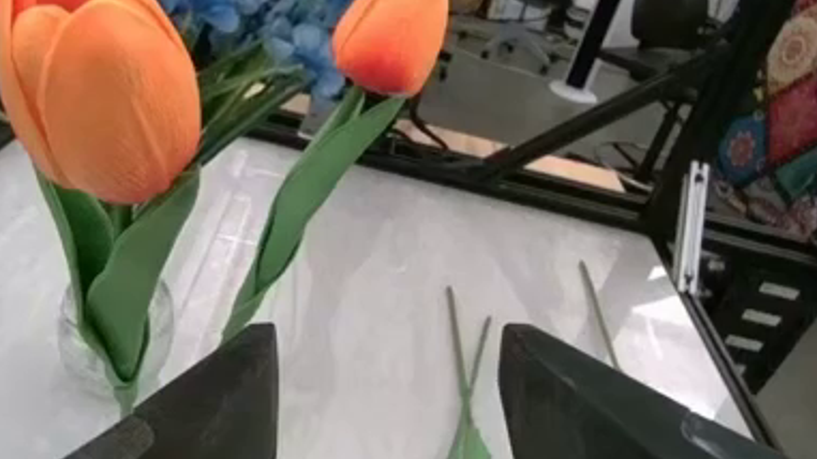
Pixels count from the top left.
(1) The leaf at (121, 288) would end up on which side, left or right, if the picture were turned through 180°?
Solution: right
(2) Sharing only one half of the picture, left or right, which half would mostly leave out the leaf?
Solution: right
